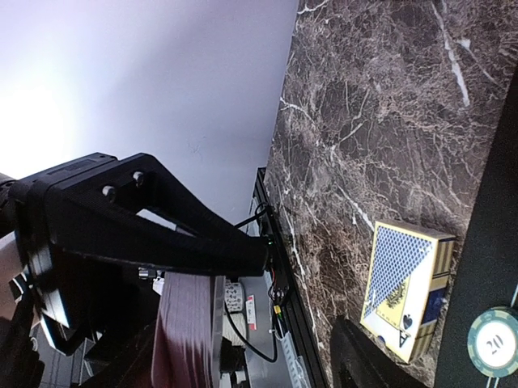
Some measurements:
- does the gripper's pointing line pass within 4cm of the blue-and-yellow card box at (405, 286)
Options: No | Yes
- No
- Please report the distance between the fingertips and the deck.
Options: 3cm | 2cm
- 3cm
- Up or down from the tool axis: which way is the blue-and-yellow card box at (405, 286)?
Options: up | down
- down
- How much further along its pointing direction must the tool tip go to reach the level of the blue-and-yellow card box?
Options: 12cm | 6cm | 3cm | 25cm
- 6cm
